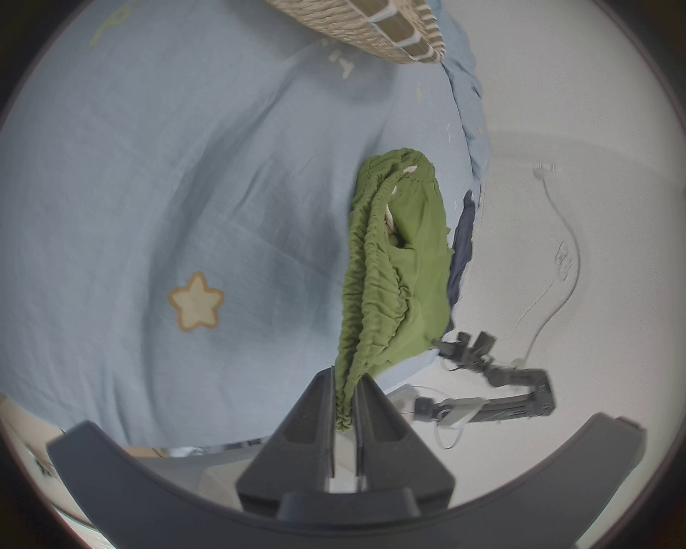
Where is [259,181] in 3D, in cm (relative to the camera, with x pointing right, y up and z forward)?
(-5.6, 6.3, 11.1)

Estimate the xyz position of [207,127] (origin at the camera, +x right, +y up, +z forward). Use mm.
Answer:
(-79, 86, 75)

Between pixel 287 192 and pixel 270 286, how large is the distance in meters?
0.072

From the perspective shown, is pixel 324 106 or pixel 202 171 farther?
pixel 324 106

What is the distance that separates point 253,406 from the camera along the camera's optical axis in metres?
0.137

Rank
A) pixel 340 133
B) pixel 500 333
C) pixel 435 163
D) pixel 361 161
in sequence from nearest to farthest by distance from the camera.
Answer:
pixel 340 133
pixel 361 161
pixel 435 163
pixel 500 333

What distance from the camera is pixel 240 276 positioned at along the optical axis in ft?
0.381

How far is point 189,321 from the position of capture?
0.308ft

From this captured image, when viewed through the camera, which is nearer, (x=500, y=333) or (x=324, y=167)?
(x=324, y=167)

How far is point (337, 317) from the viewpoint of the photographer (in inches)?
7.94

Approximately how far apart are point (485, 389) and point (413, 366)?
52.1cm

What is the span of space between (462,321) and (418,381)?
41.5cm

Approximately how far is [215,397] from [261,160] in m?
0.178

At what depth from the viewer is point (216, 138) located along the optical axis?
0.081 m

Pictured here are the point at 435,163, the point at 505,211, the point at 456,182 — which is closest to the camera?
the point at 435,163

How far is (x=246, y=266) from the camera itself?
0.118m

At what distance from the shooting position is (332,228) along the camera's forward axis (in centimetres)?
16.9

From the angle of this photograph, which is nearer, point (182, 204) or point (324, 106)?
point (182, 204)

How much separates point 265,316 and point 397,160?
0.665 ft

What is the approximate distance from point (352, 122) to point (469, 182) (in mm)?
772

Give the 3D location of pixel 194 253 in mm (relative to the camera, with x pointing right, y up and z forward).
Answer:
(-87, 13, 91)

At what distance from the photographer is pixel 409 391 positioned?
531 mm

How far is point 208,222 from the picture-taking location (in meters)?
0.094
